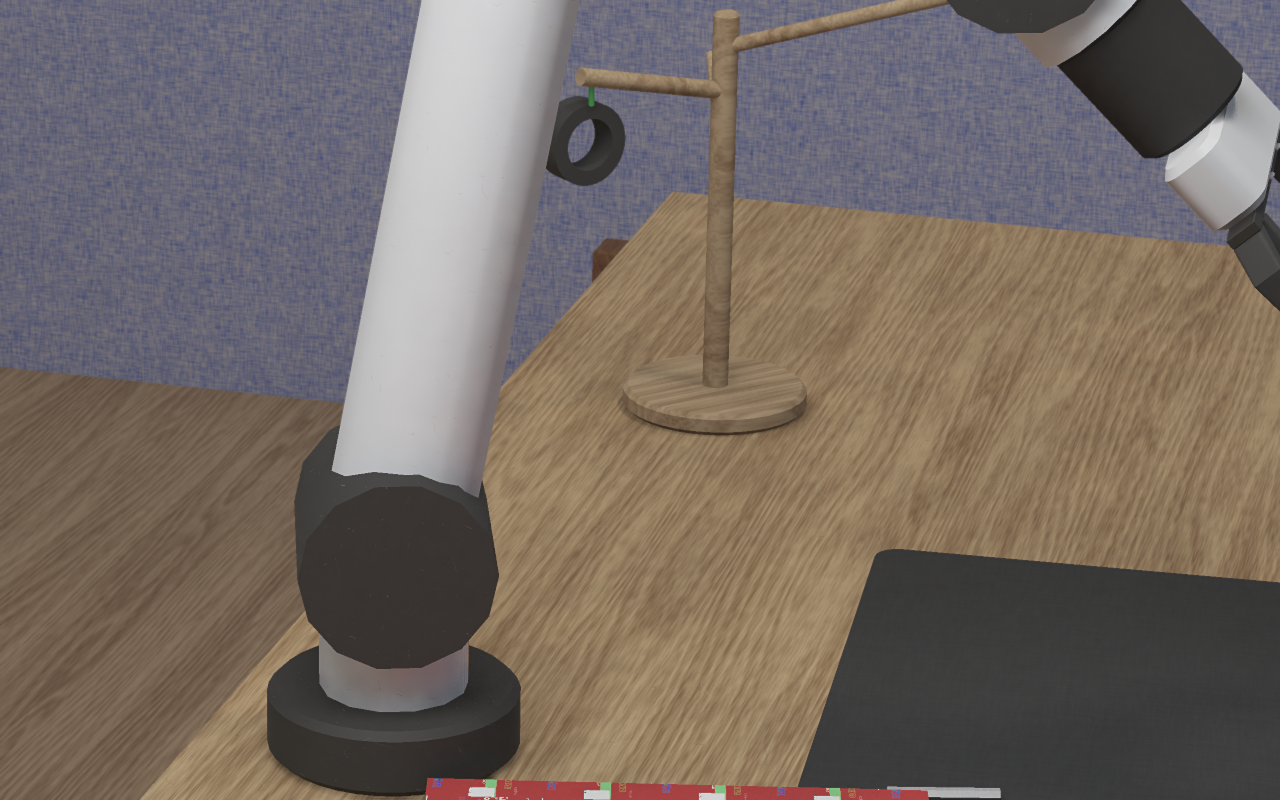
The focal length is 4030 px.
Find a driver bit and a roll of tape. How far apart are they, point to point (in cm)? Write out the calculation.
Driver bit: pixel (957, 793), depth: about 198.6 cm
Roll of tape: pixel (602, 146), depth: about 242.0 cm
Gap across the image: about 38.9 cm
Depth gap = 242.0 - 198.6 = 43.4 cm
Distance = sqrt(gap across the image^2 + depth gap^2) = sqrt(38.9^2 + 43.4^2) = 58.3 cm
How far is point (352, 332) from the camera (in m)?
5.167
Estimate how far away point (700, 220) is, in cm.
287.5
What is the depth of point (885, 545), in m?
2.303
